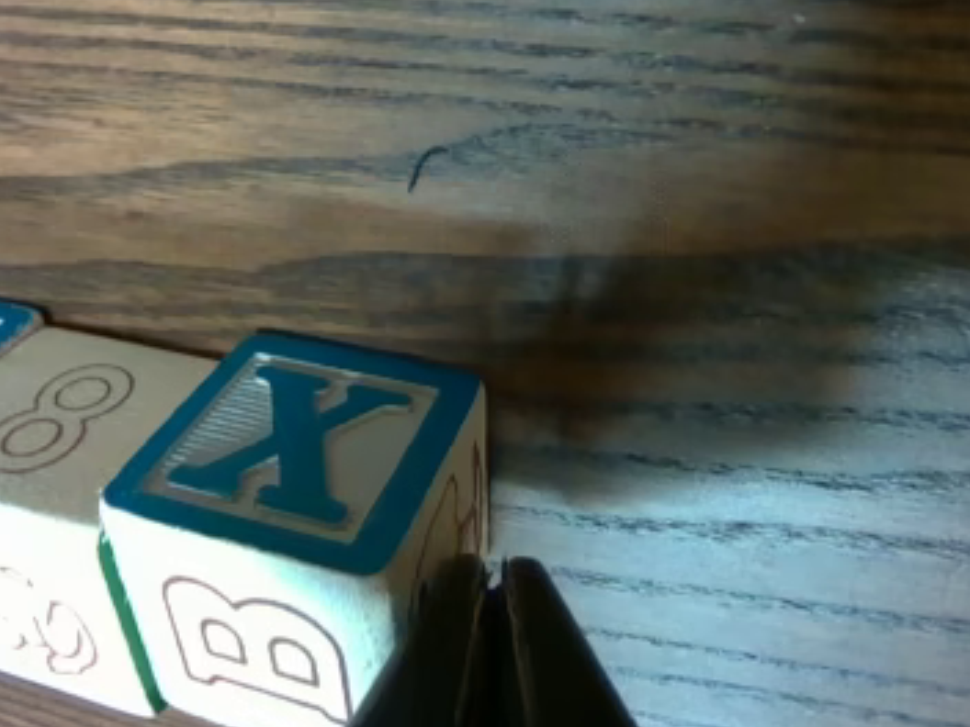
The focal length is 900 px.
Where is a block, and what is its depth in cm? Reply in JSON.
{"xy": [296, 497], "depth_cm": 8.5}
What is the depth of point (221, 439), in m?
0.09
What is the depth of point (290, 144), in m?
0.09
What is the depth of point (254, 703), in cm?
9.2
